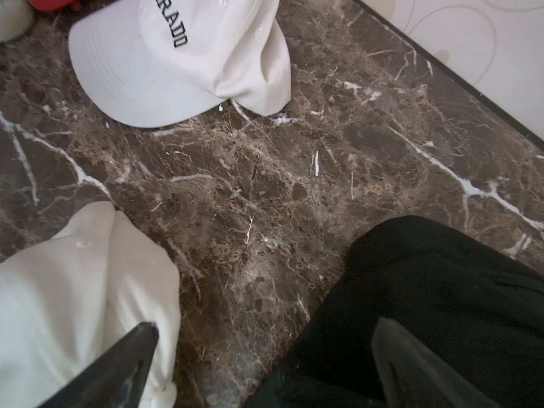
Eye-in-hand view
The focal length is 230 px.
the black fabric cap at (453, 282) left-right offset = Right: 4.2 inches.
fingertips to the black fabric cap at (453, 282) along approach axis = 1.5 inches.
